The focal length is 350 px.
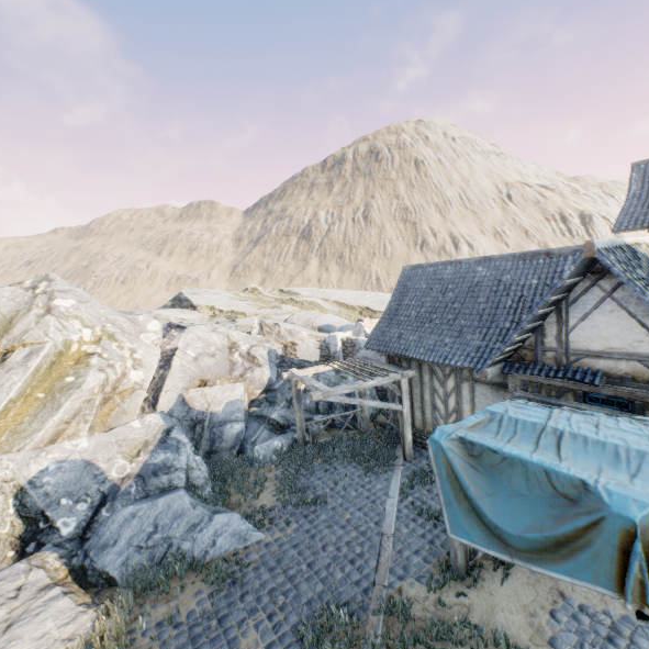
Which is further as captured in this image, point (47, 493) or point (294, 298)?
point (294, 298)

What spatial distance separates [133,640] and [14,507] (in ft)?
17.6

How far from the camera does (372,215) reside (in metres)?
74.2

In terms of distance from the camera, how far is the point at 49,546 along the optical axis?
8.58m

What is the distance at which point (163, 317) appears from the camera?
23919 mm

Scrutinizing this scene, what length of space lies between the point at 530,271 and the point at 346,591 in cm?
942

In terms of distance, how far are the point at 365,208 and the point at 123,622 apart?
78.7 metres

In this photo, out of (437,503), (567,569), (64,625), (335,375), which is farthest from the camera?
(335,375)

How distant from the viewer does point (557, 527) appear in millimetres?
4923

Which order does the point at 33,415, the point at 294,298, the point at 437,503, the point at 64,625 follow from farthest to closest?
the point at 294,298 > the point at 33,415 > the point at 437,503 > the point at 64,625

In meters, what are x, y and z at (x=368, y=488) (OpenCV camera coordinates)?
(1.31, 4.84, 10.44)

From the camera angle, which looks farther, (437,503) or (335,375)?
(335,375)

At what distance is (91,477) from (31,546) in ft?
6.01

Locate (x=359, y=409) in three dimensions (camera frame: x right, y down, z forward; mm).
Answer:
(1421, 3380, 14134)

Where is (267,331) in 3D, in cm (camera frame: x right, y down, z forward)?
(-331, 36, 2047)

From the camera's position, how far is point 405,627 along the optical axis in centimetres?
627

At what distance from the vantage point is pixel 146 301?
72595mm

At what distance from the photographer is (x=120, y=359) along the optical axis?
13.6 m

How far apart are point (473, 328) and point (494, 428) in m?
4.44

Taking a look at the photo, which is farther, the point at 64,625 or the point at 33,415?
the point at 33,415

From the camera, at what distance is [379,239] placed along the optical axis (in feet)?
227

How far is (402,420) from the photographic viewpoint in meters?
11.6

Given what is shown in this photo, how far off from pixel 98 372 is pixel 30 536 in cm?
522
